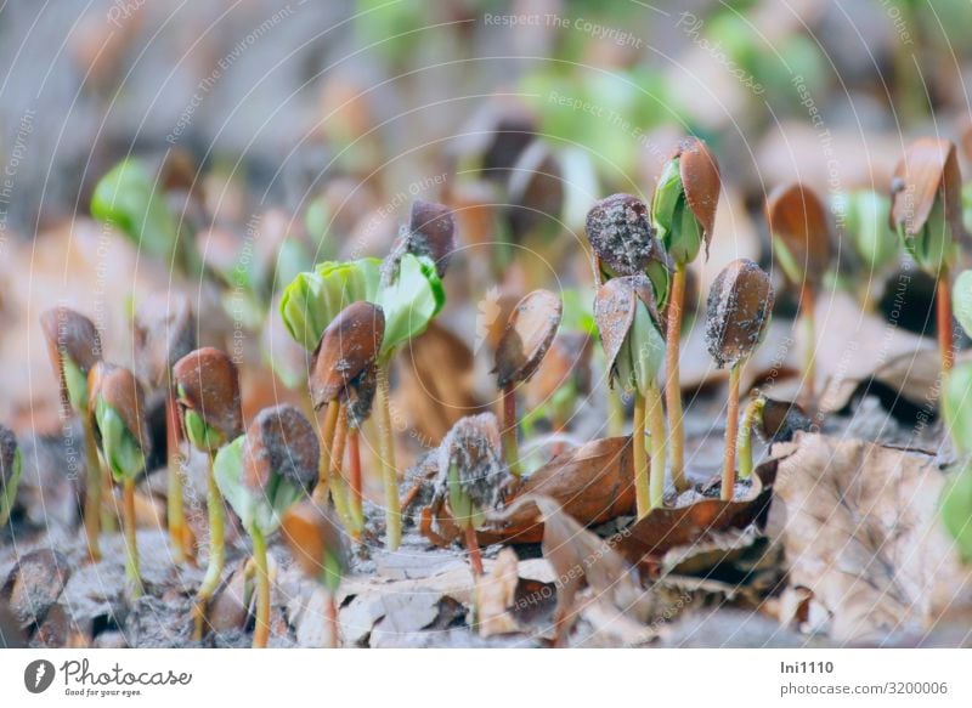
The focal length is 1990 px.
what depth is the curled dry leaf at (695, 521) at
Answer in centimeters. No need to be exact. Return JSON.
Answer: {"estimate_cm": 26}
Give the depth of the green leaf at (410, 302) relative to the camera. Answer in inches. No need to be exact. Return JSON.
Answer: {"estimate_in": 10}
